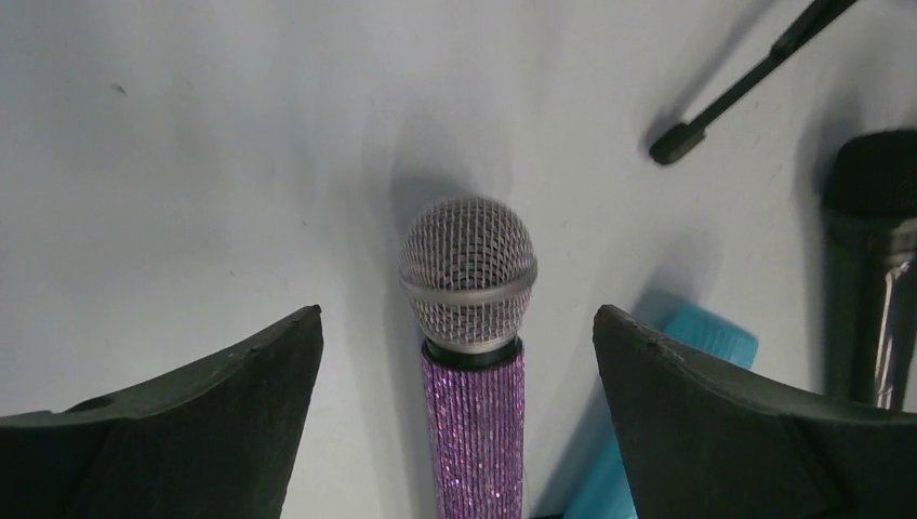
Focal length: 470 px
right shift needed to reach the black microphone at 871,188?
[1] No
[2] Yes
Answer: 2
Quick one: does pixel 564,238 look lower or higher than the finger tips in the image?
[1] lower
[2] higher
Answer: 2
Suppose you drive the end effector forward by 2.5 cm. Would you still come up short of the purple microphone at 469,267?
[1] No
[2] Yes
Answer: 1
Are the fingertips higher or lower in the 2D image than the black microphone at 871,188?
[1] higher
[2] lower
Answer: 2
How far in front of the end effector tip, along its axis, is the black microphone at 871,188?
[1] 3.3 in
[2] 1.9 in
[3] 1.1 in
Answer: 1
